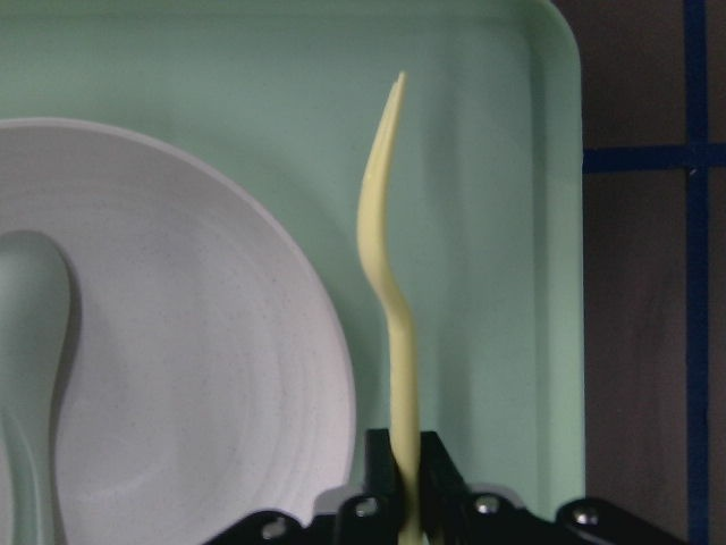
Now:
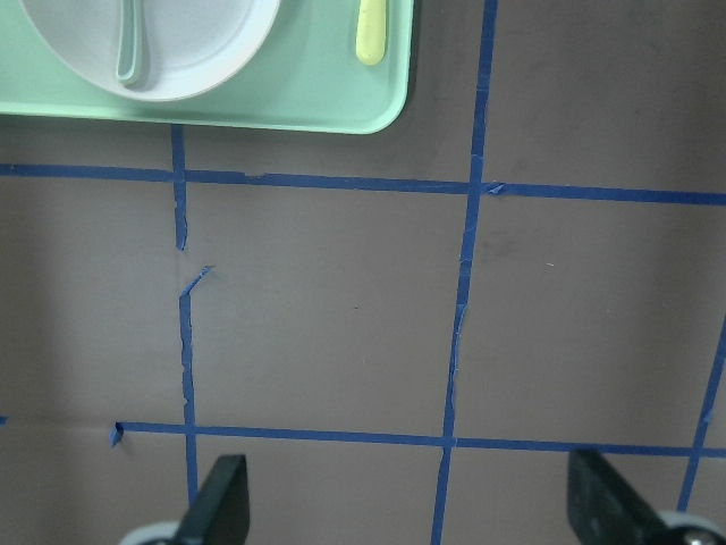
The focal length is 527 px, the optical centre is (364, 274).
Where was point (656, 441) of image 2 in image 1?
out of view
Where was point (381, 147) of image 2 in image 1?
out of view
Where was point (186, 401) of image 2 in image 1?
out of view
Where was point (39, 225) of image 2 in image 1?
out of view
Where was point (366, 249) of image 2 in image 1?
out of view
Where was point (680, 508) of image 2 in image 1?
out of view
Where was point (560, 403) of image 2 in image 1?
out of view
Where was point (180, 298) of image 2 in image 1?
out of view
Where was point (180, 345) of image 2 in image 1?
out of view
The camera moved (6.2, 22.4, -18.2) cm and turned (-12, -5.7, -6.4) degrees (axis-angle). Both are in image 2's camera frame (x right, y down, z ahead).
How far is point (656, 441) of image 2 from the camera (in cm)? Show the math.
Match in image 1: out of view, so can't triangulate
Depth ≈ 49.3 cm
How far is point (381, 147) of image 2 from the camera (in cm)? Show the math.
Match in image 1: out of view, so can't triangulate
Depth ≈ 42.4 cm
